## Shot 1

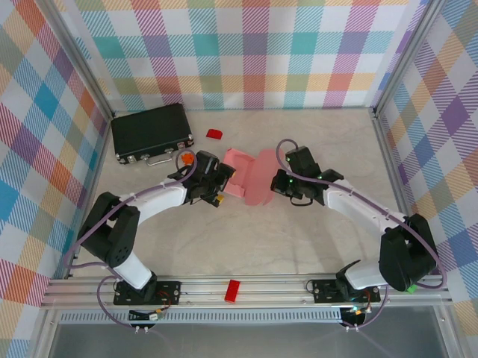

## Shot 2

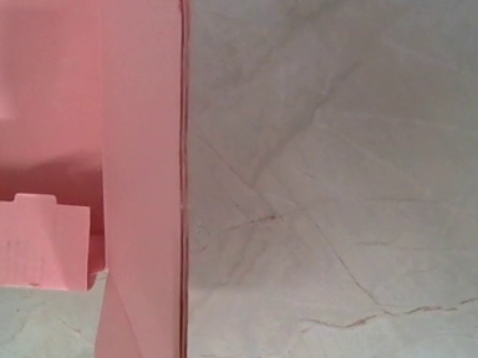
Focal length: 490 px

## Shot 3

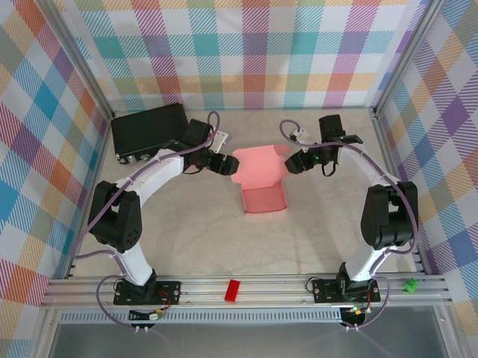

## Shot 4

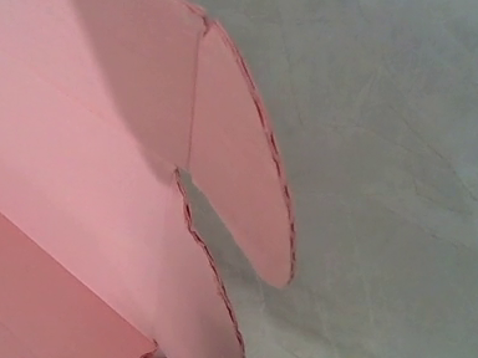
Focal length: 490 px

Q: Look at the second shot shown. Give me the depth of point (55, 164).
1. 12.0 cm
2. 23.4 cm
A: 2
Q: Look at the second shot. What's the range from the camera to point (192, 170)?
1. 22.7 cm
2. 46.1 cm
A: 1
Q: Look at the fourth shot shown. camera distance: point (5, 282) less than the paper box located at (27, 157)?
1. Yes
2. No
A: 2
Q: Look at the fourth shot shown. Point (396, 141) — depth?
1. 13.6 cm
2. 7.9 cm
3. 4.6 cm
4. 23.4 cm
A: 4
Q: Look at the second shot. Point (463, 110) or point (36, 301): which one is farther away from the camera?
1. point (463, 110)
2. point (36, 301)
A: 2
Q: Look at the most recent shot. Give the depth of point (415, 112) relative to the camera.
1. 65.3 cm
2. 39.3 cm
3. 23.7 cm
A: 3
